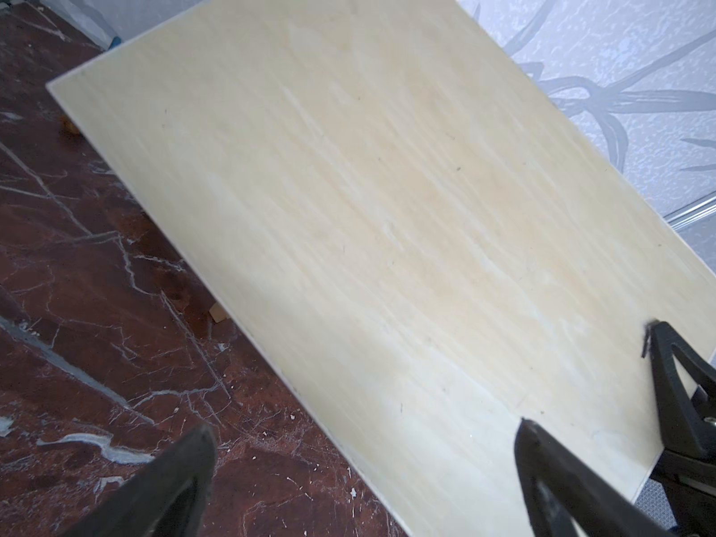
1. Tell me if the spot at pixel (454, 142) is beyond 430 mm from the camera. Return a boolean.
false
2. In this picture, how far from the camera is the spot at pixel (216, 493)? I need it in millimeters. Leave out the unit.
301
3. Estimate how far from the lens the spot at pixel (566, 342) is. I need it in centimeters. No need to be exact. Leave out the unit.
21
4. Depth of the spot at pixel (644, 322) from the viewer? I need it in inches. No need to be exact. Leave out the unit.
9
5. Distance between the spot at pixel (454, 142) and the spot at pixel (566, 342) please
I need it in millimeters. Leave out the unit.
157
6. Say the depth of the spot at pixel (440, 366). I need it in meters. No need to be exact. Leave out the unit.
0.19
